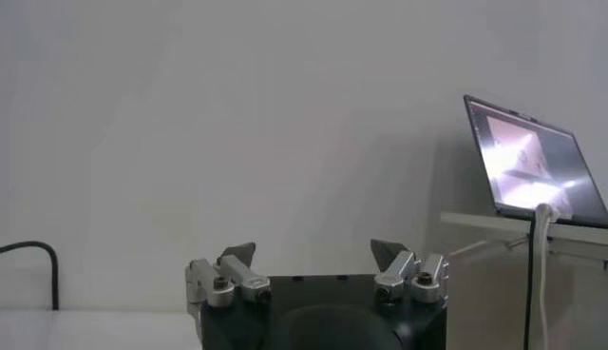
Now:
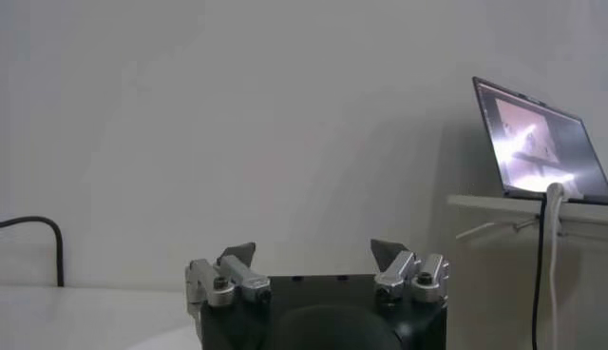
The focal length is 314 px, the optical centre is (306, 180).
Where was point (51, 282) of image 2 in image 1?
[46, 306]
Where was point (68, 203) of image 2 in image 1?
[65, 225]
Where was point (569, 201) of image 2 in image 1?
[557, 221]
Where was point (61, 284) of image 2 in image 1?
[56, 308]
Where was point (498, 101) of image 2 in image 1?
[489, 118]
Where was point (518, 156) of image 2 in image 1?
[509, 173]
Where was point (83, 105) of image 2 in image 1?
[80, 129]
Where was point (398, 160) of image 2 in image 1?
[392, 177]
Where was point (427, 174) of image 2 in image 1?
[421, 191]
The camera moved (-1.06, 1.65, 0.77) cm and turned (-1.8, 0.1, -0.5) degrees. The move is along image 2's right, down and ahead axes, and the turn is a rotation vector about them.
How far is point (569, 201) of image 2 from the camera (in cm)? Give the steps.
Match in image 1: (557, 221)
Lens distortion: small
Without the rotation = (557, 221) rotated by (1.8, -0.1, 0.5) degrees = (555, 213)
Disparity in x = 555 - 569 = -14 px
Pixels from centre = 555 - 306 = 249 px
Depth = (focal length × move right - pixels from centre × move ahead) / disparity = (314 × (-1.06) - 249 × 0.77) / (-14) = (-332.84 - 191.73) / (-14) = -524.57 / (-14) = 37.5 cm
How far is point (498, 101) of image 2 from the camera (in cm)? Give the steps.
Match in image 1: (489, 118)
Lens distortion: small
Without the rotation = (489, 118) rotated by (1.8, -0.1, 0.5) degrees = (490, 109)
Disparity in x = 490 - 498 = -8 px, too small to triangulate
Depth ≈ 59.6 cm
